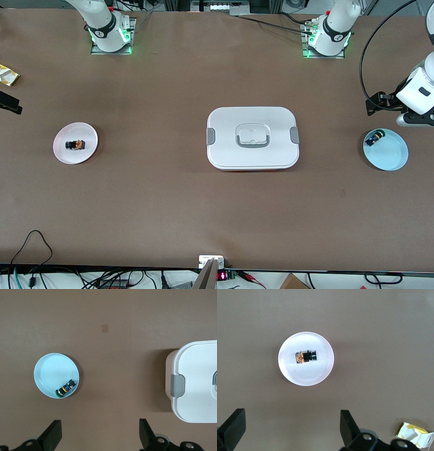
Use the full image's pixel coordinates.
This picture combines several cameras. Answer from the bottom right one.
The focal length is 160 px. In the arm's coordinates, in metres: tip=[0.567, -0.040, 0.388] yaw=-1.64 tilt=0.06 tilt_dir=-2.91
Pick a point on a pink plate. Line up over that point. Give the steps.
Pink plate: at (295, 372)
Where the gripper would land: (298, 353)
Error right in the picture ≈ -0.010 m
Error up in the picture ≈ -0.071 m
Picture right, in the arm's axes = (cos(yaw), sin(yaw)) = (cos(-1.64), sin(-1.64)) = (-0.069, -0.998)
Picture up, in the arm's axes = (-sin(yaw), cos(yaw)) = (0.998, -0.069)
Move = error right × picture right + error up × picture up = -0.010 × (-0.069, -0.998) + (-0.071) × (0.998, -0.069) = (-0.070, 0.015) m
Goal = tip + move = (0.567, -0.040) + (-0.070, 0.015) = (0.497, -0.025) m
Length of the move = √((-0.070)² + 0.015²) = 0.072 m
Lined up already (within 0.02 m)? 0.072 ≥ 0.02, so no
